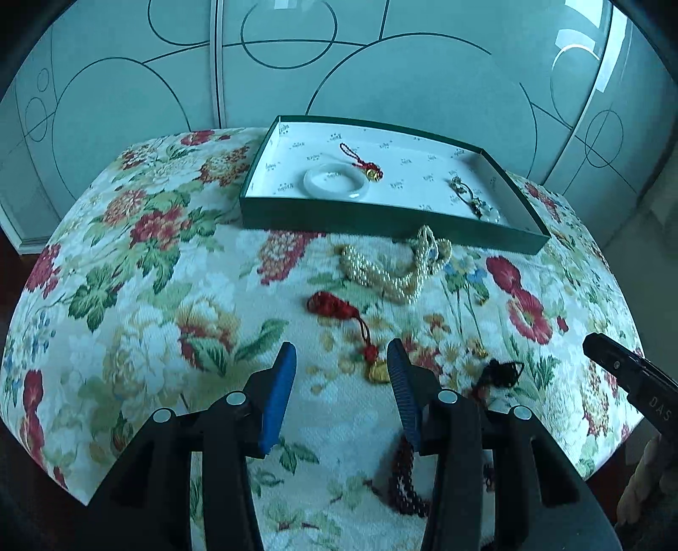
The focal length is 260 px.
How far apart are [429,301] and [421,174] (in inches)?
7.81

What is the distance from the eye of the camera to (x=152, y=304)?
159 millimetres

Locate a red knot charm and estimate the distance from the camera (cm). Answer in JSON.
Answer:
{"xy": [367, 165], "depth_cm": 28.5}

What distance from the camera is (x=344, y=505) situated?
0.106 metres

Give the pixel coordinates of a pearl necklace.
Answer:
[382, 276]

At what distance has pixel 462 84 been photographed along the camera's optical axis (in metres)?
0.311

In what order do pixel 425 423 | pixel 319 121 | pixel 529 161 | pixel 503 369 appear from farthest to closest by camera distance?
pixel 529 161 > pixel 319 121 > pixel 503 369 > pixel 425 423

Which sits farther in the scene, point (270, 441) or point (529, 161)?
point (529, 161)

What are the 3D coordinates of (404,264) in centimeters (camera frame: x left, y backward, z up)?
(-5.2, -21.3, 1.6)

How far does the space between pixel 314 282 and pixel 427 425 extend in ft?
0.456

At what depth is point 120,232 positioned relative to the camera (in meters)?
0.195

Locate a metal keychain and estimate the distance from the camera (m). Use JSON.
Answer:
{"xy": [470, 197], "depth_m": 0.297}

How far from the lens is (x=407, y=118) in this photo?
14.84 inches

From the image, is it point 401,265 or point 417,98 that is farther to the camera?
point 417,98

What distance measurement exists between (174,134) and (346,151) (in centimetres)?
31.3

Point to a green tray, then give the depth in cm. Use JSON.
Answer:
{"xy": [382, 223], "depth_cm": 21.3}

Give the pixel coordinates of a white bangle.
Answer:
(309,182)

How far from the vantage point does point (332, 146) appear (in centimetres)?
32.1

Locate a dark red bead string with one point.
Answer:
[405,483]

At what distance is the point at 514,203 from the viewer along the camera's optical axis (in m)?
0.286

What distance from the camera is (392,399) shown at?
14.7cm

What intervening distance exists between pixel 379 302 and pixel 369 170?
6.75 inches

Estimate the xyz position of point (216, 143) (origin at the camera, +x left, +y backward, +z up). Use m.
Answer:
(0.185, -0.311, 0.207)
